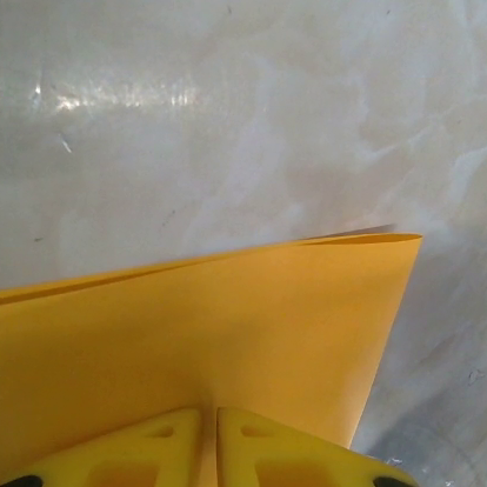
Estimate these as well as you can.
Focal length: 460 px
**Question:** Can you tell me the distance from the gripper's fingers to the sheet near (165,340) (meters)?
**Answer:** 0.027 m

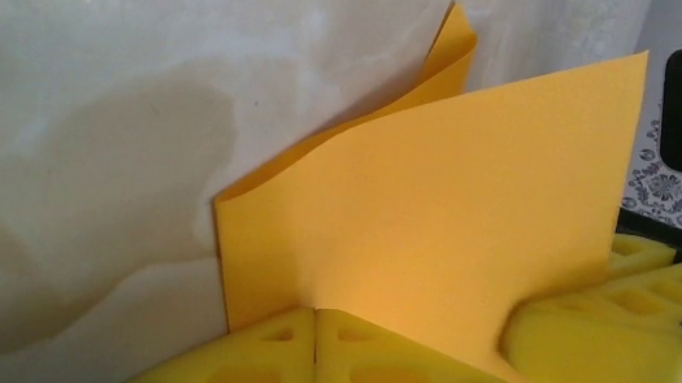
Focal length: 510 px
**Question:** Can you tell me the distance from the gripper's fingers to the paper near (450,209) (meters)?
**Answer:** 0.035 m

